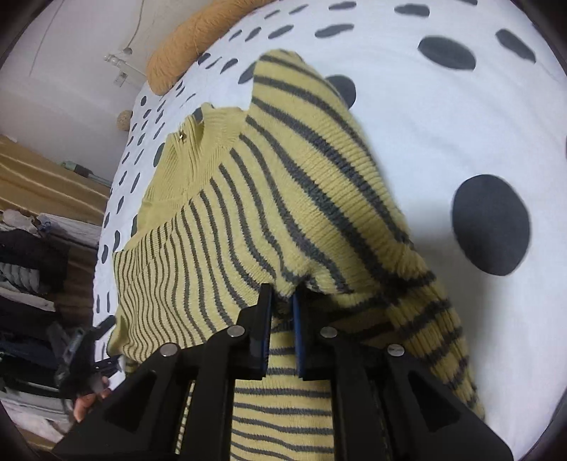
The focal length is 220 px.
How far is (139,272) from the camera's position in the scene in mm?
289

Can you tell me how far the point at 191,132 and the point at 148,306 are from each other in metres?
0.26

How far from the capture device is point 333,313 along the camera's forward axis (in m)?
0.12

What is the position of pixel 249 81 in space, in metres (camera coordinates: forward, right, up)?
(0.269, -0.048, 0.232)

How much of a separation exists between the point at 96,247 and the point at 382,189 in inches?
73.77

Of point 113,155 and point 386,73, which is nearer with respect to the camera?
point 386,73

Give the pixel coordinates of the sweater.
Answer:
(283,177)

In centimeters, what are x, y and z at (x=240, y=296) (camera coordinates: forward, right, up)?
(15.7, -3.1, -4.6)

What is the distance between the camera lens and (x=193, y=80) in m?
0.49

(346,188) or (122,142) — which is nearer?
(346,188)

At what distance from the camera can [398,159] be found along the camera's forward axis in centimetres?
12.8

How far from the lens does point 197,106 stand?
1.225 feet

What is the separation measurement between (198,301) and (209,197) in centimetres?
10.5

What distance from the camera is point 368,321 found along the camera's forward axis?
0.352ft

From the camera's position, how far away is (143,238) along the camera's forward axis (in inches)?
11.86

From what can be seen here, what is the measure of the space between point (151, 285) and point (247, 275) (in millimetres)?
187

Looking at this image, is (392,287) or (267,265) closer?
(392,287)

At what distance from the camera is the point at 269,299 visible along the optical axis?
109 millimetres
